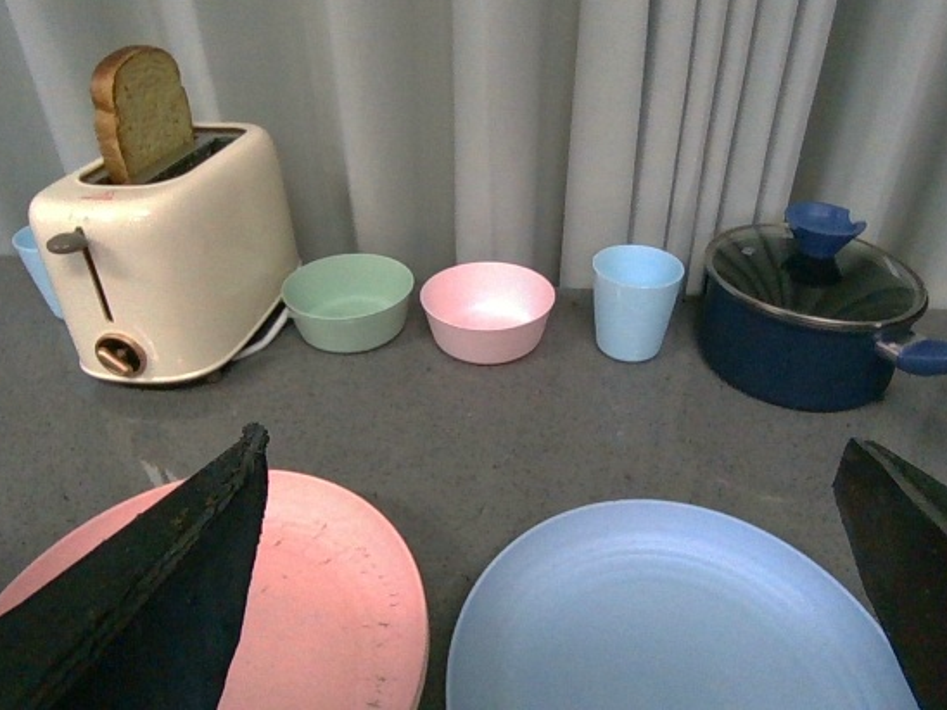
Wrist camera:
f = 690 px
State the gripper-frame displacement from the fingertips to the pink plate at column 334, row 640. No need to be exact. Left by 9 centimeters; down by 26 centimeters; forward by 14 centimeters.
